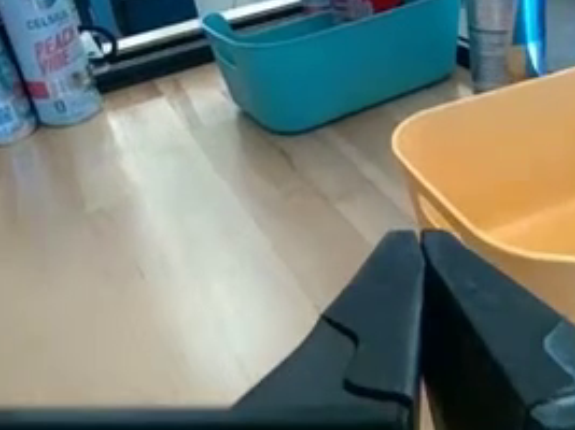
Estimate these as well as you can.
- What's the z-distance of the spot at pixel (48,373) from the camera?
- 36.6 centimetres.
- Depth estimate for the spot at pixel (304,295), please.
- The camera is 37.4 centimetres from the spot at pixel (304,295).
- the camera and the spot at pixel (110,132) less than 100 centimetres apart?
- Yes.
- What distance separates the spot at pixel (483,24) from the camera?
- It's 45.2 centimetres away.
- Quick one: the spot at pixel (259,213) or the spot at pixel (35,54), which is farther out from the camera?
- The farther one is the spot at pixel (35,54).
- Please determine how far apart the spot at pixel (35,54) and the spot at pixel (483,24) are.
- It's about 38.9 centimetres.
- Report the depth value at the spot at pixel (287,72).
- Its depth is about 49.7 centimetres.
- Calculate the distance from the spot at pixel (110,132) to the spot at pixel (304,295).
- It comes to 32.5 centimetres.
